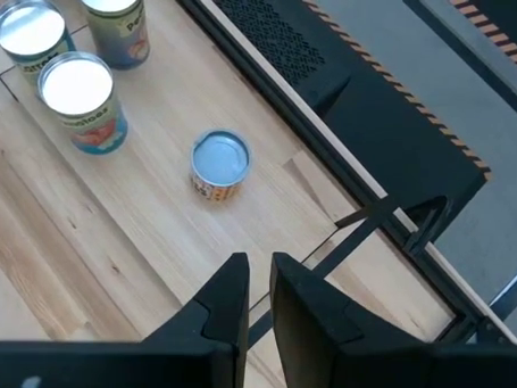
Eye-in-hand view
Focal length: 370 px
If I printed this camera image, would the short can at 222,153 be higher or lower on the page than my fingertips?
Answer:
Higher
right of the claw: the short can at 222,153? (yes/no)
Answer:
No
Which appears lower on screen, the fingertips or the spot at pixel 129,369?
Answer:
The spot at pixel 129,369
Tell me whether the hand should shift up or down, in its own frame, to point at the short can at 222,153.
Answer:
Down
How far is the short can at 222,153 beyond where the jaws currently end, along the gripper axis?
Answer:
295mm
